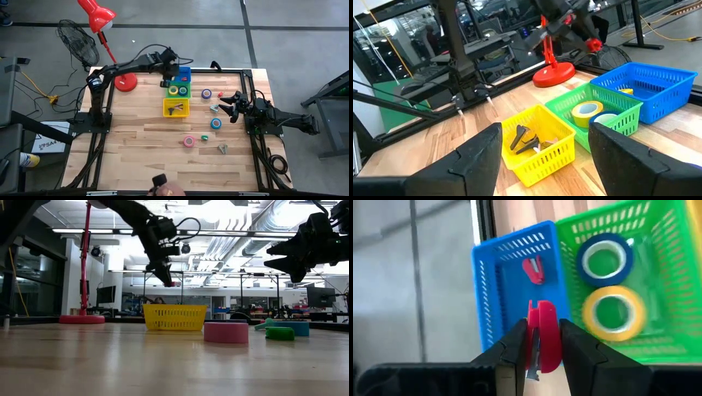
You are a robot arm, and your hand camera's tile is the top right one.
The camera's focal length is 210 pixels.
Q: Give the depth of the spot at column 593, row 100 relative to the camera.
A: about 45 cm
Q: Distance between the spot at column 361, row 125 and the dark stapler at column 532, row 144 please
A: about 59 cm
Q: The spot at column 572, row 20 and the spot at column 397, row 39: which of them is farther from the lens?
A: the spot at column 397, row 39
